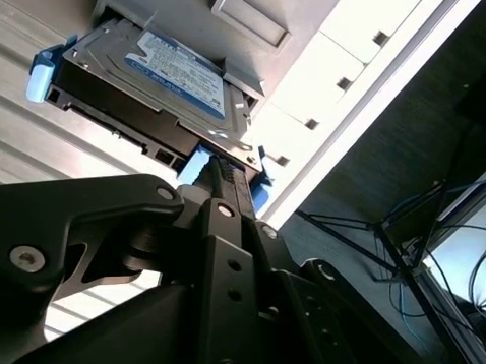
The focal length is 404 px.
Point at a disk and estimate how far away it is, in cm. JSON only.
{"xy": [165, 74], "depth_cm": 21.1}
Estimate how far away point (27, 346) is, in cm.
7.0
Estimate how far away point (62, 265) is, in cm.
7.6
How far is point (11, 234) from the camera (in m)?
0.076
